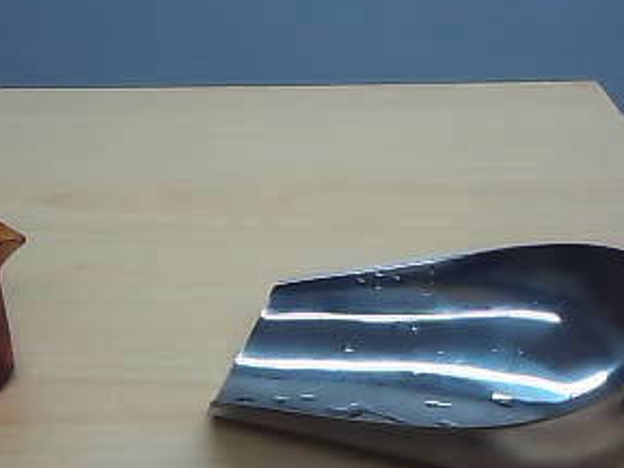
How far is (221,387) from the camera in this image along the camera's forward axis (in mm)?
373

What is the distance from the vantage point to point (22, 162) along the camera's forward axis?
1.951 feet

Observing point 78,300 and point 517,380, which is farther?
point 78,300

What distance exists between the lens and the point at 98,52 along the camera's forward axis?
5.743 feet

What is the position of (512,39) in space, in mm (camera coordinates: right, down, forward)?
(364, -352, 1803)

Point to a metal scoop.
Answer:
[467,359]

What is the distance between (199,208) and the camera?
1.761 feet

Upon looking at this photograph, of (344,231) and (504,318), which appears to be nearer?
(504,318)

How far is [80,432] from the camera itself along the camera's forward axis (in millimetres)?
363

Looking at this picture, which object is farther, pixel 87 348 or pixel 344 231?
pixel 344 231

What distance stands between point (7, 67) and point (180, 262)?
138.7cm

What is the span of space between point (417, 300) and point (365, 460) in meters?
0.08

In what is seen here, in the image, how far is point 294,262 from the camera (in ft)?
1.57

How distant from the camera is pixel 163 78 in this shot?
1782 mm

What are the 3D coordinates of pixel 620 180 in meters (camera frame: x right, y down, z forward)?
(0.177, -0.031, 0.565)

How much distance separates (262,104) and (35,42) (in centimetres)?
116.3

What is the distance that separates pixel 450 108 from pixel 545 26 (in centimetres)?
120.3

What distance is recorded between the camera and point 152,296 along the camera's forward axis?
453 mm
